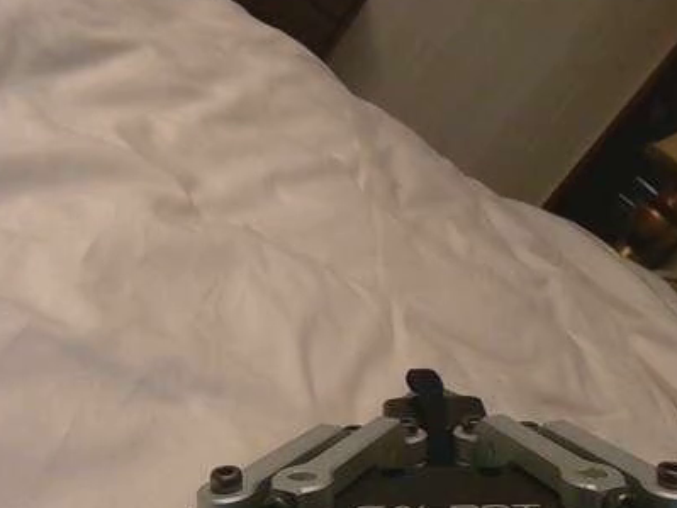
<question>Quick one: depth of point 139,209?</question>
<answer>0.414 metres</answer>
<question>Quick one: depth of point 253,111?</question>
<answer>0.783 metres</answer>
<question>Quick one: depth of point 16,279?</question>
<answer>0.303 metres</answer>
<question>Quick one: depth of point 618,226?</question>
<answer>3.391 metres</answer>
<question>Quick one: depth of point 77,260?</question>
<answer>0.336 metres</answer>
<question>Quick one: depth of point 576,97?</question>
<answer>3.637 metres</answer>
